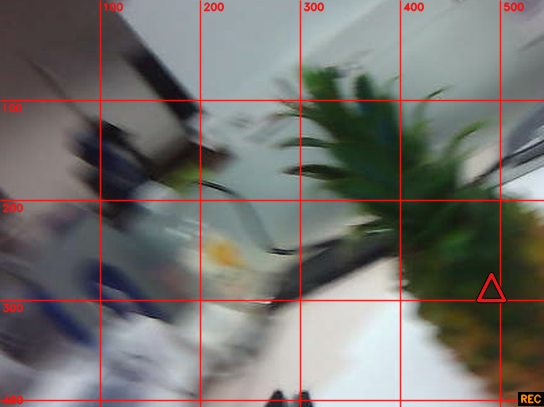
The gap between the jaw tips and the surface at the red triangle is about 19.2 centimeters.
